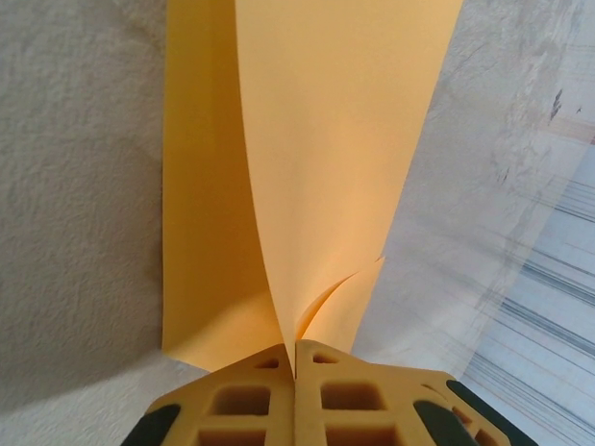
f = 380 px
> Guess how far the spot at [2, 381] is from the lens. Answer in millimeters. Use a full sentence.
Seen from the camera, the spot at [2, 381] lies at a depth of 65 millimeters.
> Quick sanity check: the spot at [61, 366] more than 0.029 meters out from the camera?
Yes
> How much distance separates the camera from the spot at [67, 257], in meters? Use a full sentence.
From the lens, the spot at [67, 257] is about 0.064 meters away.
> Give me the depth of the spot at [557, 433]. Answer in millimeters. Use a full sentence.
The distance from the camera to the spot at [557, 433] is 594 millimeters.
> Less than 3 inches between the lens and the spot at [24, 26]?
Yes
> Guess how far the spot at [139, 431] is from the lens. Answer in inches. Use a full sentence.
In this image, the depth of the spot at [139, 431] is roughly 2.2 inches.
